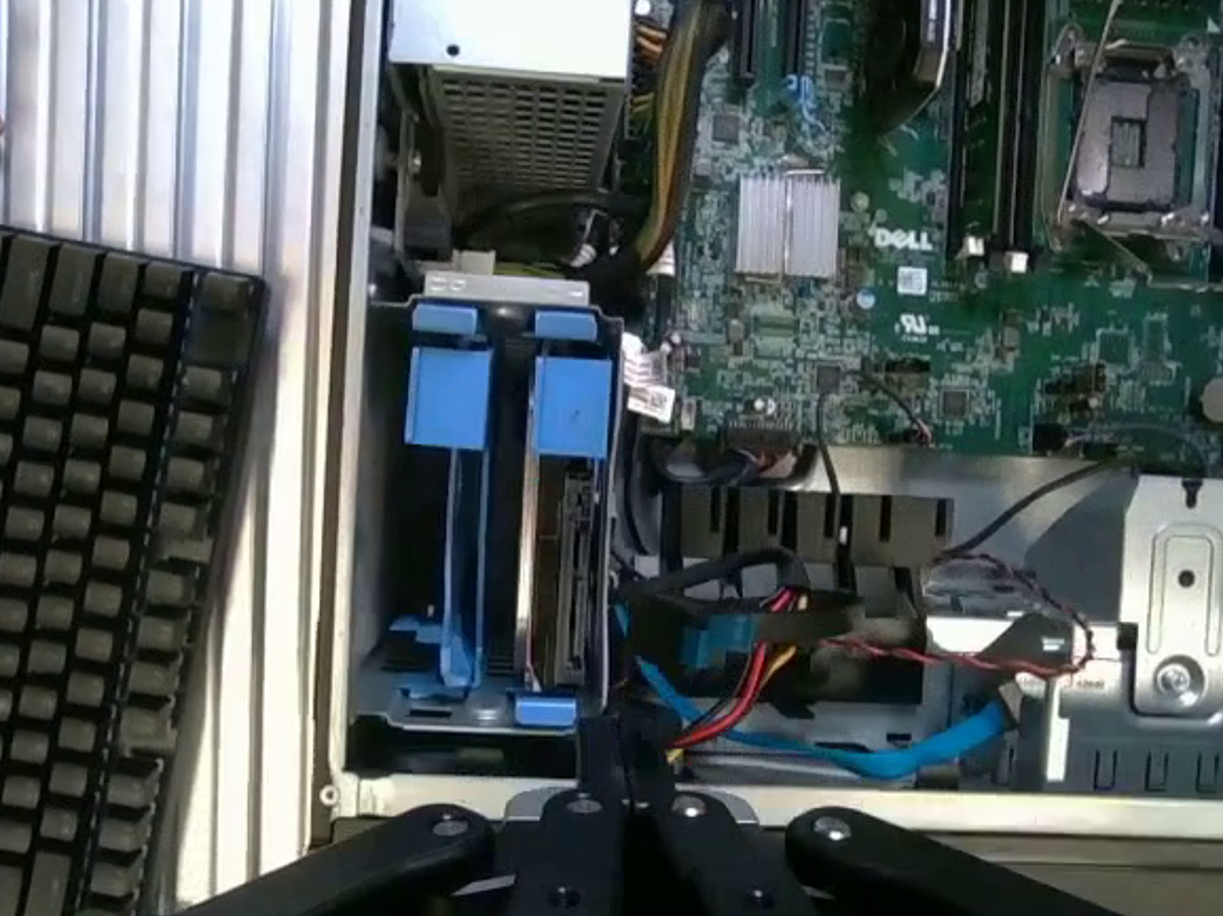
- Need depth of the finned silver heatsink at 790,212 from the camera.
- 36.0 centimeters
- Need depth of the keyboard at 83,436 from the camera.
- 34.3 centimeters
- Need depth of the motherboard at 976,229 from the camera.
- 35.2 centimeters
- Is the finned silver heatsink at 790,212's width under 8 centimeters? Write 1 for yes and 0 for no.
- 1
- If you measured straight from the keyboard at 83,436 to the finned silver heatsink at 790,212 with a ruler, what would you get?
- 31.4 centimeters
